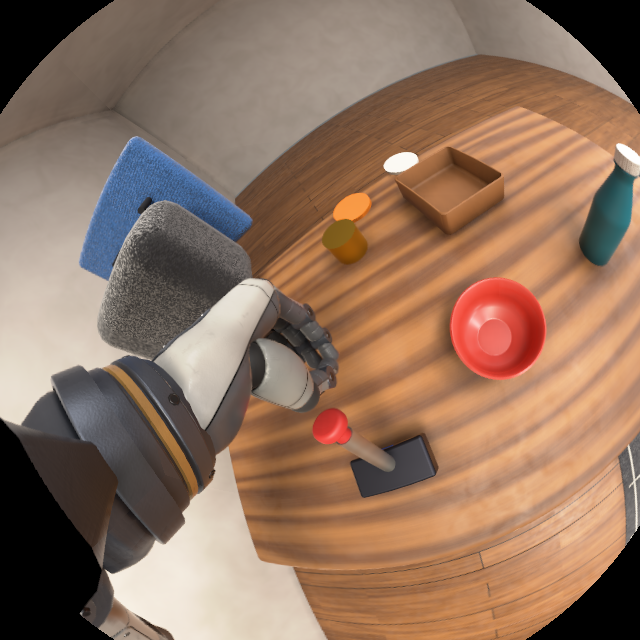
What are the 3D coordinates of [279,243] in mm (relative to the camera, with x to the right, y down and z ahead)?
(-372, -702, 2004)

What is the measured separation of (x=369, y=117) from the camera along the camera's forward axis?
6.947ft

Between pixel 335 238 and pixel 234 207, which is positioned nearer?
pixel 335 238

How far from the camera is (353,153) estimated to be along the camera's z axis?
1.928 meters

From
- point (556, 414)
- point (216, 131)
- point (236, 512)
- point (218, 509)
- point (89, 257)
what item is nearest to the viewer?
point (556, 414)

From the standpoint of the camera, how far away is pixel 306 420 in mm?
331

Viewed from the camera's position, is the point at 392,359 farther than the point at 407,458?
Yes

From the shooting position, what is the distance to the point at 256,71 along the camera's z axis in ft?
6.143

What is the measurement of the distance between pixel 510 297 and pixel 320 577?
1.638 meters

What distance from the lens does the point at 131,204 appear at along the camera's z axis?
1.323 ft

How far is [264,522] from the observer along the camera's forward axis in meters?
0.295

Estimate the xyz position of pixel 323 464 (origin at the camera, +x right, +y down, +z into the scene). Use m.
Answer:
(0.005, 0.210, 0.287)

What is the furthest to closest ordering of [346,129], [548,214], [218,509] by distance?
[346,129] → [218,509] → [548,214]

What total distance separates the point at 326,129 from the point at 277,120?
34.04 inches

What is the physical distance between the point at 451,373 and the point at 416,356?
0.051 m

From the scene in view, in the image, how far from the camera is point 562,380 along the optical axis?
0.148 metres

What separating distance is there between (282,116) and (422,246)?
158.36 inches

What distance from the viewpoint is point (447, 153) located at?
0.986ft

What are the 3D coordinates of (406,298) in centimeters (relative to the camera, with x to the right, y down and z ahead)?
(12.2, -3.0, 30.8)

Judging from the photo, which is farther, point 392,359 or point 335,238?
point 335,238

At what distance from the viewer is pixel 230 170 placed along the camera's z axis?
3.170 meters

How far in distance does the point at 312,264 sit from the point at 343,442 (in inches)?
13.84

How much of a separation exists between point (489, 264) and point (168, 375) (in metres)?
0.349
